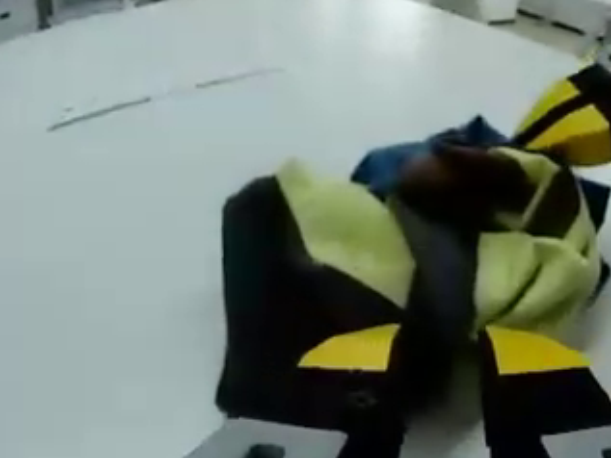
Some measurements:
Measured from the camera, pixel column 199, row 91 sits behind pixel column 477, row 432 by eleven inches.
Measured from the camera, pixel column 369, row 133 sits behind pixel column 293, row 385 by ten inches.
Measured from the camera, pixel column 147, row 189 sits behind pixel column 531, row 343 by seven inches.
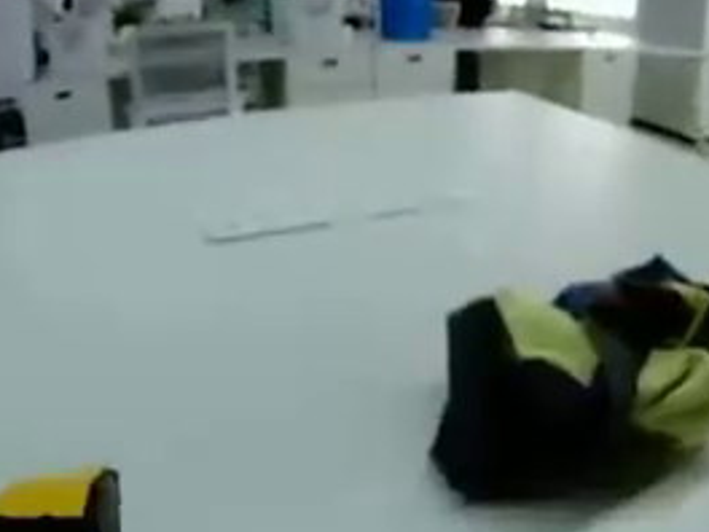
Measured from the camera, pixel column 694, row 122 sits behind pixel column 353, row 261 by one hundred twenty-five inches.
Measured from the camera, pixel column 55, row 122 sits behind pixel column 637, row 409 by seventy-four inches.
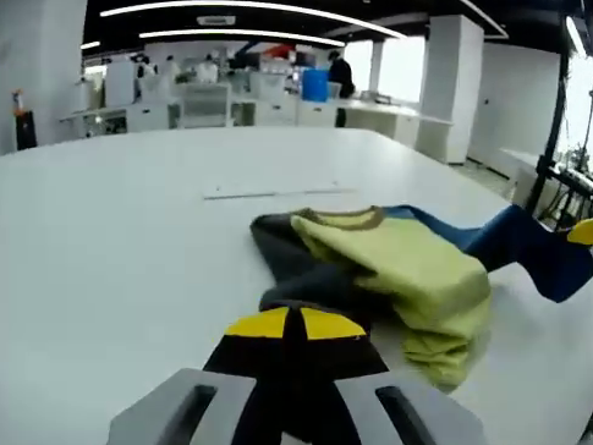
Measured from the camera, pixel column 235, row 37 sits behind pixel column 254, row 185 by one hundred eighty-nine inches.
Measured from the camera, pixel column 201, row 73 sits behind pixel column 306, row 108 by one hundred two inches.
